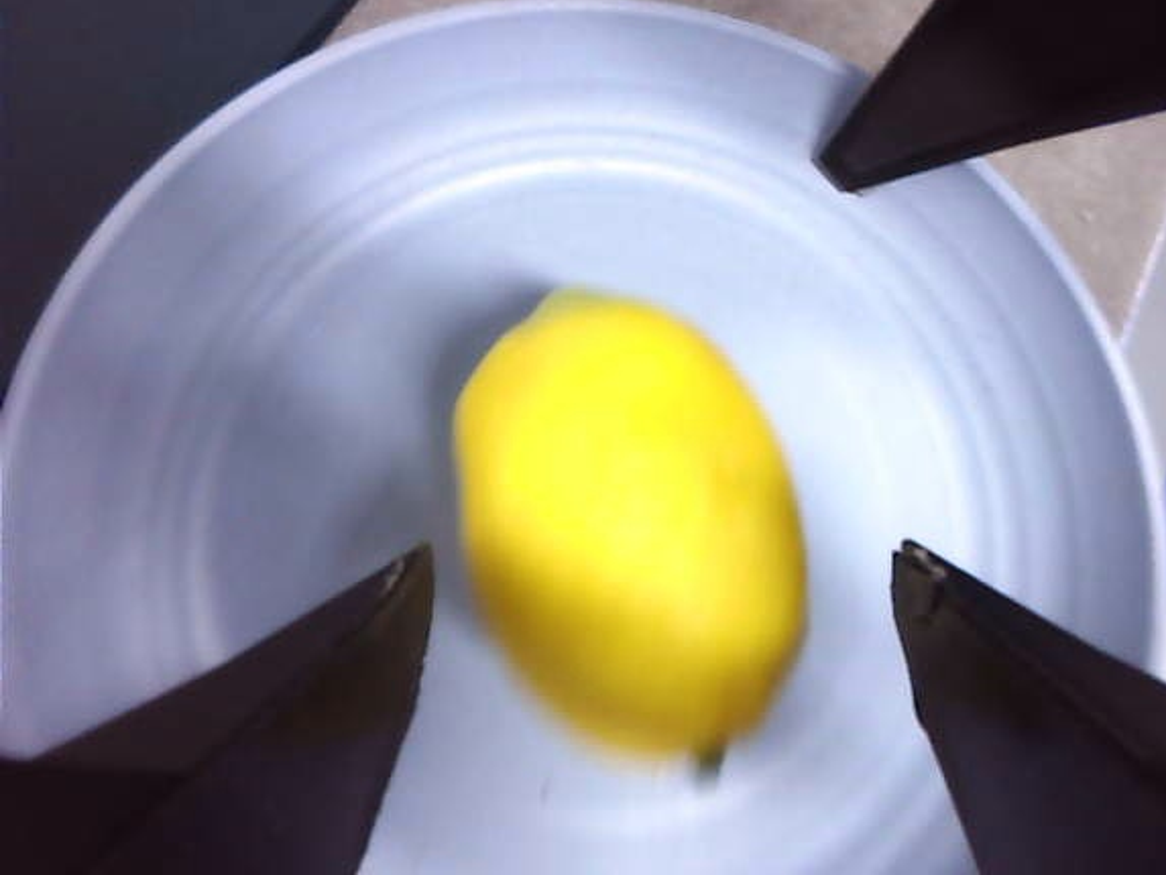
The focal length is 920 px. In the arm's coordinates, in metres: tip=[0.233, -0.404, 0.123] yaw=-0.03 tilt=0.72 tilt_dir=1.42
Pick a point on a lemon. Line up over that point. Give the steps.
Lemon: at (627, 519)
Spot straight below the gripper: (651, 597)
Offset right in the image ≈ -0.004 m
Offset up in the image ≈ 0.013 m
Image right, in the arm's axes = (cos(yaw), sin(yaw)) = (cos(-0.03), sin(-0.03)) = (1.000, -0.030)
Image up, in the arm's axes = (-sin(yaw), cos(yaw)) = (0.030, 1.000)
Move = offset right * image right + offset up * image up = -0.004 * (1.000, -0.030) + 0.013 * (0.030, 1.000) = (-0.004, 0.013) m
New position = tip + move = (0.233, -0.404) + (-0.004, 0.013) = (0.229, -0.391) m
Distance to move = sqrt((-0.004)^2 + 0.013^2) = 0.014 m
Lined up before moving (within 0.02 m)? 0.014 < 0.02, so yes
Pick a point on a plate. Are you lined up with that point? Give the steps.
Plate: at (247, 348)
Spot straight below the gripper: (651, 597)
Offset right in the image ≈ -0.086 m
Offset up in the image ≈ 0.058 m
Image right, in the arm's axes = (cos(yaw), sin(yaw)) = (cos(-0.03), sin(-0.03)) = (1.000, -0.030)
Image up, in the arm's axes = (-sin(yaw), cos(yaw)) = (0.030, 1.000)
Move = offset right * image right + offset up * image up = -0.086 * (1.000, -0.030) + 0.058 * (0.030, 1.000) = (-0.084, 0.061) m
New position = tip + move = (0.233, -0.404) + (-0.084, 0.061) = (0.149, -0.343) m
Distance to move = sqrt((-0.084)^2 + 0.061^2) = 0.104 m
Lined up (within 0.02 m)? 0.104 >= 0.02, so no
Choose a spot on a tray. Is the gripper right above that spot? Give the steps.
Tray: at (143, 41)
Spot straight below the gripper: (651, 597)
Offset right in the image ≈ -0.134 m
Offset up in the image ≈ 0.158 m
Image right, in the arm's axes = (cos(yaw), sin(yaw)) = (cos(-0.03), sin(-0.03)) = (1.000, -0.030)
Image up, in the arm's axes = (-sin(yaw), cos(yaw)) = (0.030, 1.000)
Move = offset right * image right + offset up * image up = -0.134 * (1.000, -0.030) + 0.158 * (0.030, 1.000) = (-0.129, 0.162) m
New position = tip + move = (0.233, -0.404) + (-0.129, 0.162) = (0.104, -0.242) m
Distance to move = sqrt((-0.129)^2 + 0.162^2) = 0.207 m
Lined up (within 0.02 m)? 0.207 >= 0.02, so no
